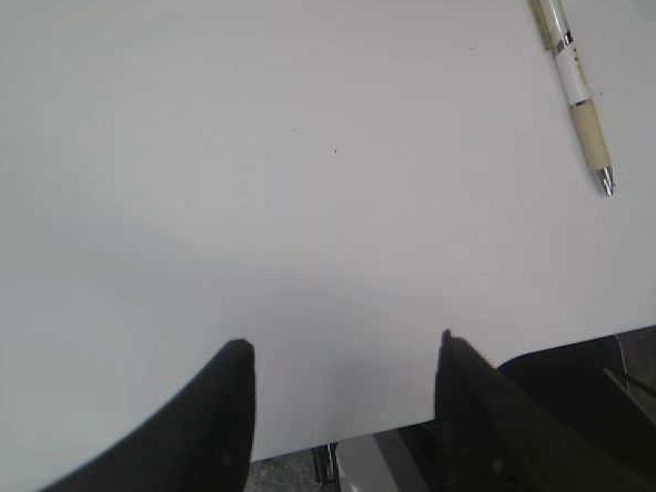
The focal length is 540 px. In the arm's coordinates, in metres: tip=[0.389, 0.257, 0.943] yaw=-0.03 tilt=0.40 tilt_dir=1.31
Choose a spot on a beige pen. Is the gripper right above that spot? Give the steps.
Beige pen: pixel (544, 2)
Spot straight below the gripper: (311, 297)
Gap right in the image: about 0.128 m
Gap up in the image: about 0.166 m
Image right, in the arm's axes = (cos(yaw), sin(yaw)) = (cos(-0.03), sin(-0.03)) = (1.000, -0.030)
Image up, in the arm's axes = (-sin(yaw), cos(yaw)) = (0.030, 1.000)
Move = gap right * image right + gap up * image up = 0.128 * (1.000, -0.030) + 0.166 * (0.030, 1.000) = (0.133, 0.162) m
Goal = tip + move = (0.389, 0.257) + (0.133, 0.162) = (0.522, 0.419) m
Distance to move = sqrt(0.133^2 + 0.162^2) = 0.210 m
Lined up (within 0.02 m)? 0.210 >= 0.02, so no
